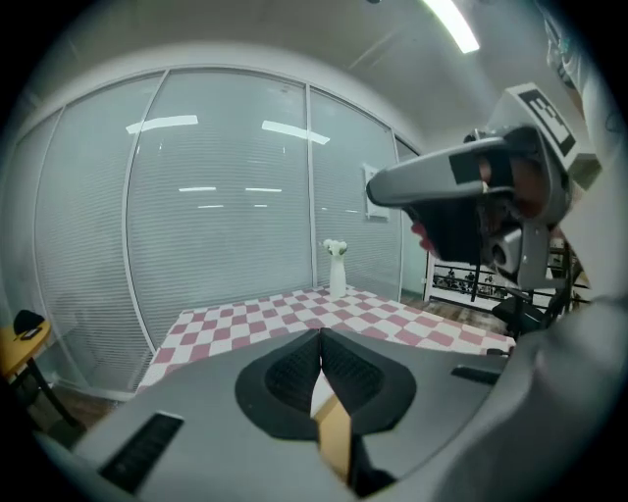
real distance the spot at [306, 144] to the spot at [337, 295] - 99.8 centimetres.
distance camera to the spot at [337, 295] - 77.6 centimetres.
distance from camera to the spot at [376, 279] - 130.4 centimetres.
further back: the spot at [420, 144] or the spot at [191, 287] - The spot at [420, 144].
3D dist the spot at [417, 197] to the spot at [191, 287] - 93.2 centimetres.
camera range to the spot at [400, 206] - 9.2 centimetres.
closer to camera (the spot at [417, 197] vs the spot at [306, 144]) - The spot at [417, 197].
